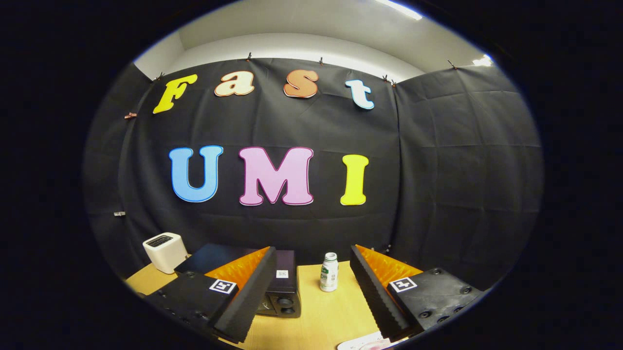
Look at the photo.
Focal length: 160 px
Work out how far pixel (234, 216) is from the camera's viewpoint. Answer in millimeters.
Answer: 695
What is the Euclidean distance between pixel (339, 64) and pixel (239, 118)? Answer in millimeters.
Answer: 910
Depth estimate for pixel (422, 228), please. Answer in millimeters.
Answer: 804
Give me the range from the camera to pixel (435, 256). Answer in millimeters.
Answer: 660
